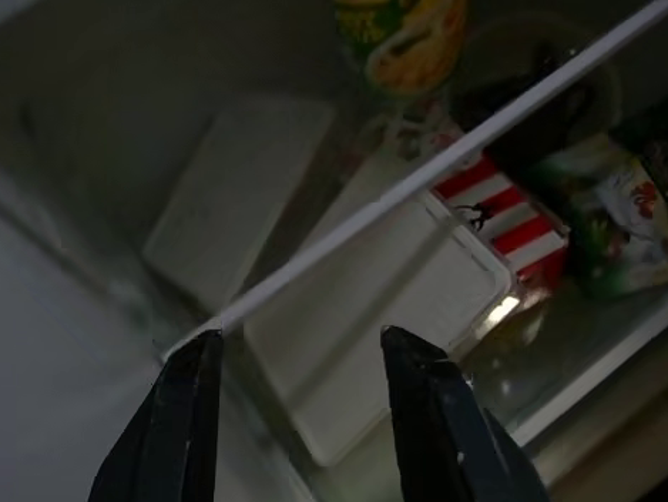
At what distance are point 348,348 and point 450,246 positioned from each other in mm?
108

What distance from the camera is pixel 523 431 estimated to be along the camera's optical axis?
451 millimetres

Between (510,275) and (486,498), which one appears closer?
(486,498)

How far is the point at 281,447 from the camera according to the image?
473 mm

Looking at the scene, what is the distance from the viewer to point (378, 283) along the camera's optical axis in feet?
1.376

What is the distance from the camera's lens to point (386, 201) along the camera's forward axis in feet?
1.044

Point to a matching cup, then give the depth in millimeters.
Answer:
[396,0], 268 millimeters

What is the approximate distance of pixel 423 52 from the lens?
30.0 cm

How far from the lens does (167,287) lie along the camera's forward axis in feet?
1.735

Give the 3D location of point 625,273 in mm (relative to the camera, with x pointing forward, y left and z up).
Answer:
(481, -234, -18)

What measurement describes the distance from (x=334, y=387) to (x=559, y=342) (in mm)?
210

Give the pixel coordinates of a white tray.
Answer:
(368,334)

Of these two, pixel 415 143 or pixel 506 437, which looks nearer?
pixel 506 437

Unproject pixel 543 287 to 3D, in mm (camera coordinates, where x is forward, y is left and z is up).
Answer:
(476, -167, -29)

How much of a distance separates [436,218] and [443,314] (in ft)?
0.211

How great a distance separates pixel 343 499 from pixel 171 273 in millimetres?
250

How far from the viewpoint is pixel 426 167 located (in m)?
0.322

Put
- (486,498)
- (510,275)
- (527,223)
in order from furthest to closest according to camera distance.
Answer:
(527,223) > (510,275) > (486,498)

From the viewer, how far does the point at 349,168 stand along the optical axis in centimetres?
48.3
